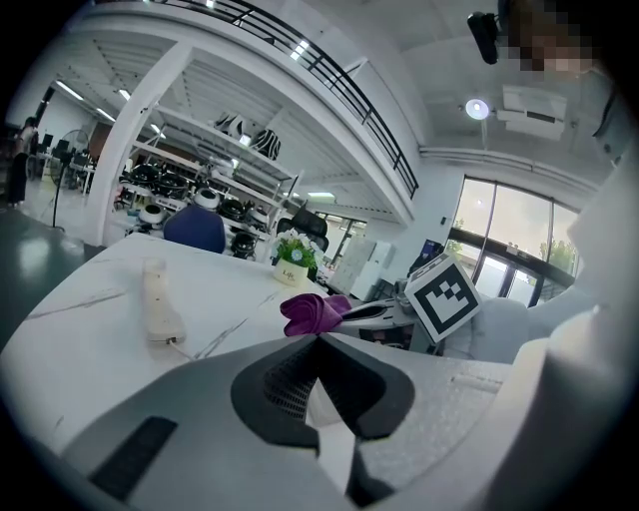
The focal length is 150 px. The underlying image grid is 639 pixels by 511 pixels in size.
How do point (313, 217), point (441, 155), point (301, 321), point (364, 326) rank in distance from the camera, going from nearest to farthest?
point (364, 326)
point (301, 321)
point (313, 217)
point (441, 155)

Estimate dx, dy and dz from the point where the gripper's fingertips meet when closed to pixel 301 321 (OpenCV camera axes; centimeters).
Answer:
(-3.1, 4.0, 9.8)

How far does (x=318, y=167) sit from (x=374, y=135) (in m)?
1.494

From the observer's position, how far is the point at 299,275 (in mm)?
530

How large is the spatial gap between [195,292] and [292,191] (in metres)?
1.827

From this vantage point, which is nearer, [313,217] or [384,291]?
[313,217]

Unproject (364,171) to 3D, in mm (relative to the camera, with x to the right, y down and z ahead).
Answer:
(795, -1445, 2263)

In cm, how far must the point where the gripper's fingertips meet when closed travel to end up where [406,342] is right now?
11.1

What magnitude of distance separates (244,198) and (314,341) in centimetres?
608.3

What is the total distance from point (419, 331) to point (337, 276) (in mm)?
4358

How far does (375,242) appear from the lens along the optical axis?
3.936m

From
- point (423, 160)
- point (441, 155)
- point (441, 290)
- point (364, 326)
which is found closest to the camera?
point (441, 290)

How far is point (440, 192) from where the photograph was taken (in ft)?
10.381

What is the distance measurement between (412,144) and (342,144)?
2.983m

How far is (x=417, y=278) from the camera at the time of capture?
147 millimetres

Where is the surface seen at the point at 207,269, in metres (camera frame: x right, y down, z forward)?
(-0.304, 0.035, 0.363)

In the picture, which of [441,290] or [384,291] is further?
[384,291]

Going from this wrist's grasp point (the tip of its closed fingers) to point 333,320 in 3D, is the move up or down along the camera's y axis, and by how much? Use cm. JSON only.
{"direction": "down", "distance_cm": 3.5}

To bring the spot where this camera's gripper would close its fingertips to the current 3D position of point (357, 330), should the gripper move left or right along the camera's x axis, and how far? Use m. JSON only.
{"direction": "right", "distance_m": 0.042}

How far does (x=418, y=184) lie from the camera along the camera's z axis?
142.13 inches

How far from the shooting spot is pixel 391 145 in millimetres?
2608

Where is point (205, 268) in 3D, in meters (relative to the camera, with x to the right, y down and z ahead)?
(-0.311, 0.032, 0.363)

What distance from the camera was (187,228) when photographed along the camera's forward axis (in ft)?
2.695

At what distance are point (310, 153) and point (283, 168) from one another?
5.311ft

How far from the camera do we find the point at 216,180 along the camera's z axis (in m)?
1.423

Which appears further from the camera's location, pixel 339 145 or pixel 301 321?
pixel 339 145

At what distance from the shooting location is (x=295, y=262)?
0.524m
